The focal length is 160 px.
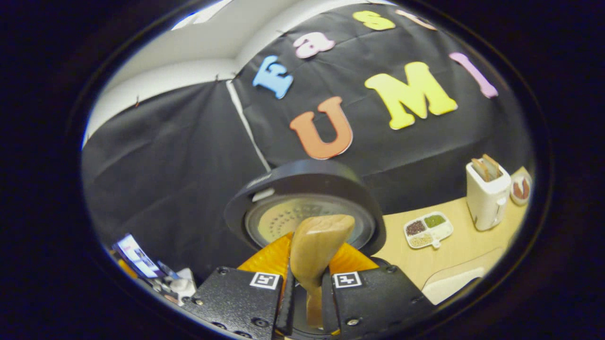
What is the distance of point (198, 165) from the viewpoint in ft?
2.82

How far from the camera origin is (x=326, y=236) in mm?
70

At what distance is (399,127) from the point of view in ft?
1.75

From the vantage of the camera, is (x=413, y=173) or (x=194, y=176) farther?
(x=194, y=176)

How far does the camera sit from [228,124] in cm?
86.3

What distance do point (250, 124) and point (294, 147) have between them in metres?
0.39

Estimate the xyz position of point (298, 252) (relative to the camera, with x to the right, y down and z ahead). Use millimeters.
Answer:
(-3, 50, 74)

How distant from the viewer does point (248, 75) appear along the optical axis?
859 millimetres

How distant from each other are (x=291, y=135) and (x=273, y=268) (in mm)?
813

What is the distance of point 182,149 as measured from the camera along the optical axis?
0.79 metres

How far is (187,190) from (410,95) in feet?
4.50

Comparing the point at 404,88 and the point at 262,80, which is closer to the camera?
the point at 404,88

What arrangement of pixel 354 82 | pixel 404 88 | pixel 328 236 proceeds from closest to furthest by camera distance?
pixel 328 236, pixel 404 88, pixel 354 82

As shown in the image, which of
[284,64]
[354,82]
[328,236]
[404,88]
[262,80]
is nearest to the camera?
[328,236]

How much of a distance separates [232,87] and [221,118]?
38.3 cm

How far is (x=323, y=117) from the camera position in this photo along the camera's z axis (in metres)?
0.71

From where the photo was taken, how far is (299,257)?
0.246 feet

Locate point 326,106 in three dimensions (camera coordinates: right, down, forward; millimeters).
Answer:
(113, -374, 682)

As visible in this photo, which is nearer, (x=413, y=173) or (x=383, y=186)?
(x=413, y=173)

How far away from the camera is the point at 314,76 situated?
2.177 ft

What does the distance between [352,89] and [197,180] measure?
1.12m

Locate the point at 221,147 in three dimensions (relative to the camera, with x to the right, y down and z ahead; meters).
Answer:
(-0.521, -0.188, 0.857)

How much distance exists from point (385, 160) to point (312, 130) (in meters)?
0.40
